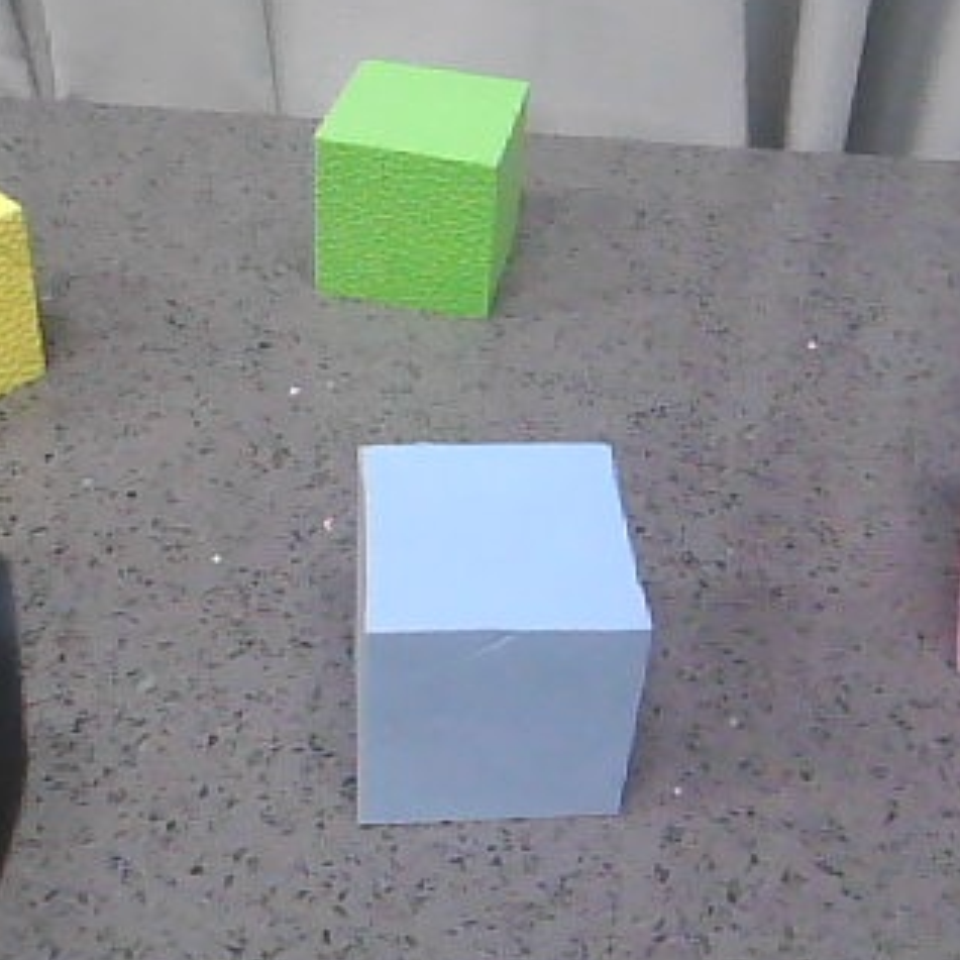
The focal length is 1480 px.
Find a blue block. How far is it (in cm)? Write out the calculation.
Pixel: (501, 604)
Endpoints: (504, 446), (504, 816)
Apparent size = 816 − 446 = 370 px
Real size ≈ 8.3 cm
Distance from the camera = focal length × real size / apparent size = 1480 × 8.3 / 370 = 33.2 cm
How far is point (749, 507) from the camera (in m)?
0.432
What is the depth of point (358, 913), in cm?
31.7
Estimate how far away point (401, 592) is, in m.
0.309
